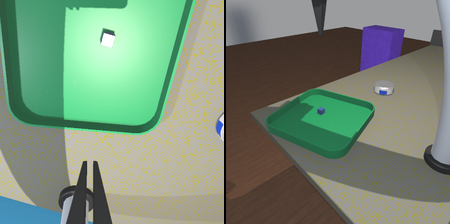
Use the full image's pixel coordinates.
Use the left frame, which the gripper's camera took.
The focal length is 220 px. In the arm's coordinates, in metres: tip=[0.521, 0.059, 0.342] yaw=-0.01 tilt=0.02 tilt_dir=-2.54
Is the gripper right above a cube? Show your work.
Cube: at (108, 39)
Spot straight below the gripper: (94, 54)
Gap right in the picture ≈ 0.021 m
Gap up in the picture ≈ 0.029 m
Picture right, in the arm's axes = (cos(yaw), sin(yaw)) = (cos(-0.01), sin(-0.01)) = (1.000, -0.010)
Picture up, in the arm's axes = (-sin(yaw), cos(yaw)) = (0.010, 1.000)
Move = gap right × picture right + gap up × picture up = 0.021 × (1.000, -0.010) + 0.029 × (0.010, 1.000) = (0.021, 0.029) m
New position = tip + move = (0.521, 0.059) + (0.021, 0.029) = (0.542, 0.088) m
Length of the move = √(0.021² + 0.029²) = 0.036 m
Lined up (within 0.02 m)? 0.036 ≥ 0.02, so no
